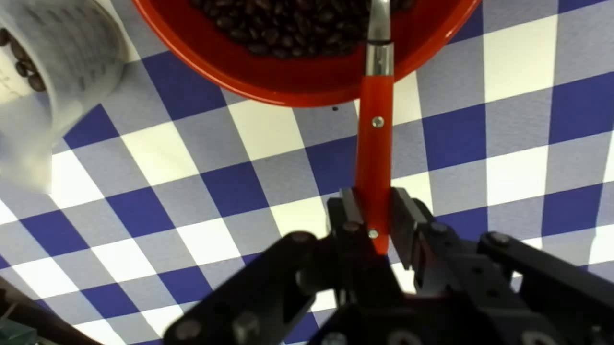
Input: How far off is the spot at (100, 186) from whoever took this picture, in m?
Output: 0.270 m
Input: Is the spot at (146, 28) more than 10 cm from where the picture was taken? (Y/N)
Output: Y
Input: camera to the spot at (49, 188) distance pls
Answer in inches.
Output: 10.4 in
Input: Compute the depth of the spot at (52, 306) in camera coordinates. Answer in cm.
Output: 34.3 cm
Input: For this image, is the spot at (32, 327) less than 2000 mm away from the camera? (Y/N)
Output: Y
